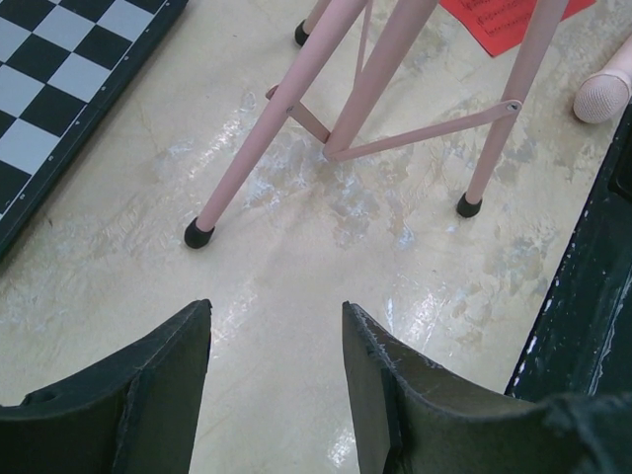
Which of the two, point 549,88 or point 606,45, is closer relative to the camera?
point 549,88

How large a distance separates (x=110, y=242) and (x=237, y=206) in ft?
0.34

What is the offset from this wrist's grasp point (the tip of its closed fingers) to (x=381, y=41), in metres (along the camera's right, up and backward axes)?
(0.052, 0.138, -0.099)

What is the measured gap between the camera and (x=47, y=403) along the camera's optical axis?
63mm

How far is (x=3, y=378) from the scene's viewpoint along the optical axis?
27.6cm

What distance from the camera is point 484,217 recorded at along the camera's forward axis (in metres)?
0.41

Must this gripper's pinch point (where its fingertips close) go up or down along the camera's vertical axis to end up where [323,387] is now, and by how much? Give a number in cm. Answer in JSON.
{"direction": "down", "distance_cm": 9.0}

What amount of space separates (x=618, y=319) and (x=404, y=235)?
21.9cm

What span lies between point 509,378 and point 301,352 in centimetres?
18.2

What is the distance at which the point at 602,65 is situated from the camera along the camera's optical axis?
0.52 metres

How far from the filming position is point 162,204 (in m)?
0.34

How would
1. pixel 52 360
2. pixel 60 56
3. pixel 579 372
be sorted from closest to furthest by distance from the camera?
pixel 52 360 < pixel 60 56 < pixel 579 372

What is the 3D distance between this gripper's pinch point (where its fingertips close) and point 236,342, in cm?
18.8

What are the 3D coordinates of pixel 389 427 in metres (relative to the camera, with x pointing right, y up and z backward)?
(0.013, -0.034, -0.076)

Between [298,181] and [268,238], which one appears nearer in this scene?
[268,238]

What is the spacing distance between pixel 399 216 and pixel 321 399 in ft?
0.57

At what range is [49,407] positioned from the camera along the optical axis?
0.06 metres

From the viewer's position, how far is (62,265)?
307mm

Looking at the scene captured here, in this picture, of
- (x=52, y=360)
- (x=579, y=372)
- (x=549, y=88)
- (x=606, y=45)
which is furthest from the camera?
(x=606, y=45)

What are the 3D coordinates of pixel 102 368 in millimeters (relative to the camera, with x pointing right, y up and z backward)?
(-45, -28, -86)

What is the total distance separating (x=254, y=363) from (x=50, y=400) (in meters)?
0.26

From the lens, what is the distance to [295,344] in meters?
0.33

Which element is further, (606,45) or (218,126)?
(606,45)

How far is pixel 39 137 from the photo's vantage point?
0.31 metres

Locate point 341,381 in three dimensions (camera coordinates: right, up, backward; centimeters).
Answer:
(1.9, -11.3, -33.1)

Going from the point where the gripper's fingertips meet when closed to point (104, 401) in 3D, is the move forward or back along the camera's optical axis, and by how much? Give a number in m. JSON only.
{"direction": "back", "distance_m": 0.083}

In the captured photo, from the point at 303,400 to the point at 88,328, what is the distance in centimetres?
16.7
